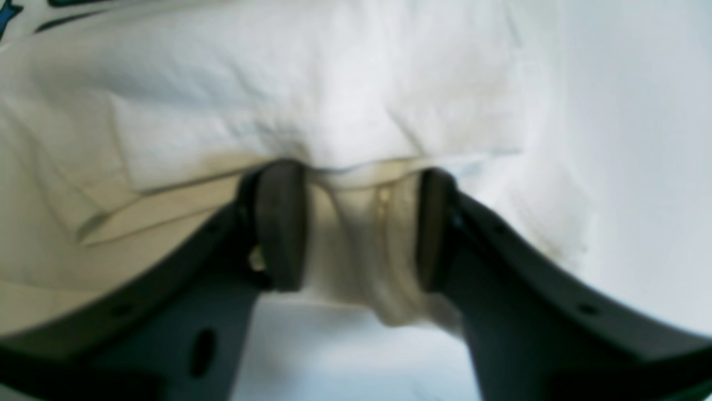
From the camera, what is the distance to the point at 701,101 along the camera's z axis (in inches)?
5.94

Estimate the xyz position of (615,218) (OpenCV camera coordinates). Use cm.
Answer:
(12.6, 0.9, 14.8)

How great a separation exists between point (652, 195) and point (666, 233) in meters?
0.02

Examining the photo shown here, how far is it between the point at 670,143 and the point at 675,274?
0.213ft

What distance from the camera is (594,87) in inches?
5.84

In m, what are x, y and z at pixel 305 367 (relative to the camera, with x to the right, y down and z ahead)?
(-0.022, 0.072, 0.132)

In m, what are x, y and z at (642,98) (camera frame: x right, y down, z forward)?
(0.142, -0.051, 0.150)

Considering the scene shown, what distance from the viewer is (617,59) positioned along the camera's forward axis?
0.15m

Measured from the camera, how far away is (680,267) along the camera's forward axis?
5.85 inches

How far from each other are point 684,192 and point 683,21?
8.7cm

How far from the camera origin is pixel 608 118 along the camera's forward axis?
0.15 meters

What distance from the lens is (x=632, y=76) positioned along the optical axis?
15.0 centimetres

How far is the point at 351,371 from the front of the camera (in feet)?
0.44

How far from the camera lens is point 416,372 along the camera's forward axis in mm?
134

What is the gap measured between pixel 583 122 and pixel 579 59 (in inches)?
1.21

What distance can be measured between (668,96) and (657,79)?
0.01 m

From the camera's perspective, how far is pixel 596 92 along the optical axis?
14.9cm
